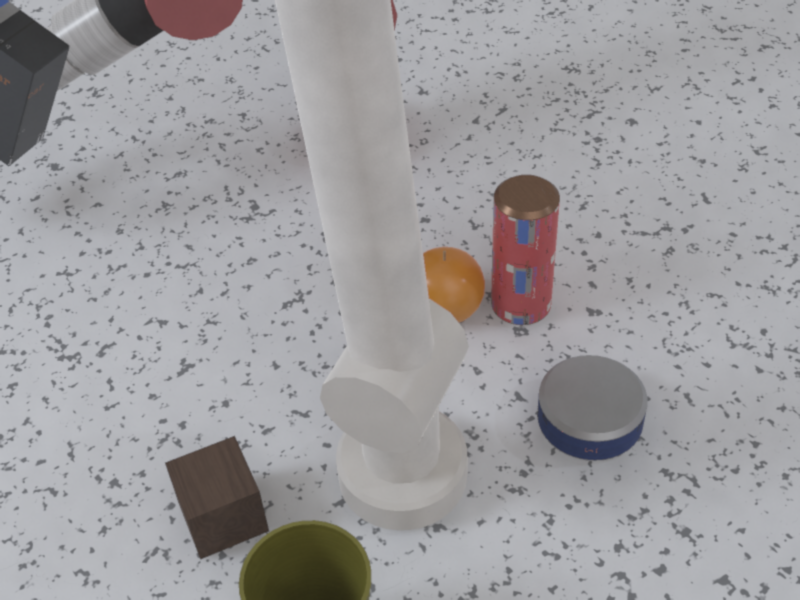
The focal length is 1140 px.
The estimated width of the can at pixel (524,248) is five centimetres.
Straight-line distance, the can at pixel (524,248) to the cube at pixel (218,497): thirty-one centimetres.
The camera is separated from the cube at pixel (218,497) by eighty-two centimetres.
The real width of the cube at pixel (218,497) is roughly six centimetres.
